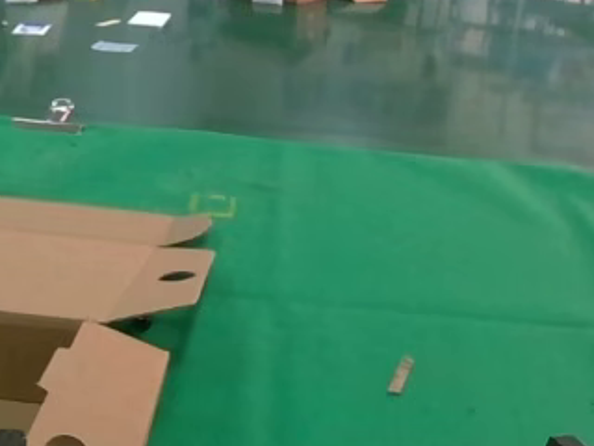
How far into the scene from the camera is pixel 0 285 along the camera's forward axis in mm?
443

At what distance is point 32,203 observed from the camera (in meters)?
0.600

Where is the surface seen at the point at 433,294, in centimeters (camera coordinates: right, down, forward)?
(9.9, 5.1, 55.0)

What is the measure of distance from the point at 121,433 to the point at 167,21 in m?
3.405

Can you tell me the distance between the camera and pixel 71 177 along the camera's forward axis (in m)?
0.651

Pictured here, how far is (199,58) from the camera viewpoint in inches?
123.97

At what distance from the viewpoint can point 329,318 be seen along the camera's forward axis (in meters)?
0.515

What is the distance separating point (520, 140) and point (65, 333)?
99.42 inches

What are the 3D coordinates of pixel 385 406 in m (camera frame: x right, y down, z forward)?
(0.051, 0.107, 0.451)

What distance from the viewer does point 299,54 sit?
3302mm

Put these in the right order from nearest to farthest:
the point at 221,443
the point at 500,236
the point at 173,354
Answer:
the point at 221,443, the point at 173,354, the point at 500,236

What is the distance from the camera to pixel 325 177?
27.24 inches

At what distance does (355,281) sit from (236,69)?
2.639m

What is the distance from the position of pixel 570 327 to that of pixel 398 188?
210 millimetres

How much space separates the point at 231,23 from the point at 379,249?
317.4 centimetres

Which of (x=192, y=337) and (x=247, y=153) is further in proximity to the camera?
(x=247, y=153)

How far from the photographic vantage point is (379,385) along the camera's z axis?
0.464 m

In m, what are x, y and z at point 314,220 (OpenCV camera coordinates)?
(0.014, -0.003, 0.623)

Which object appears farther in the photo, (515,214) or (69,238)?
(515,214)

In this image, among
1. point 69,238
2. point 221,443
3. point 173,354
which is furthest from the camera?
point 69,238

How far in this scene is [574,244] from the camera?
62.5 centimetres

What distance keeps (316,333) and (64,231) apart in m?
0.217

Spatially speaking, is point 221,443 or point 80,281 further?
point 80,281
